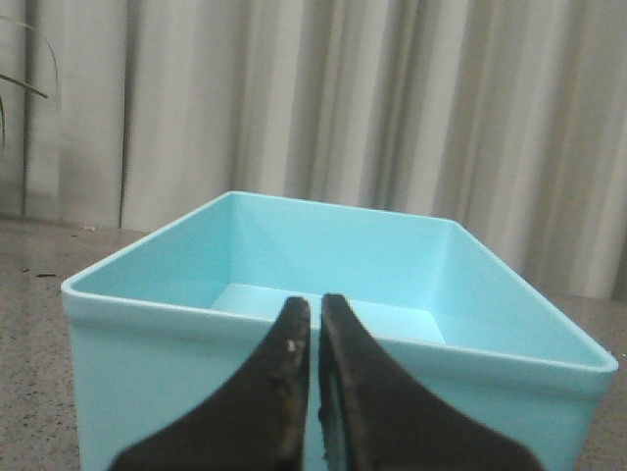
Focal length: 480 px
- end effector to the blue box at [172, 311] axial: 8.2 cm
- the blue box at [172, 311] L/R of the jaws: left
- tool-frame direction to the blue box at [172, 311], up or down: down
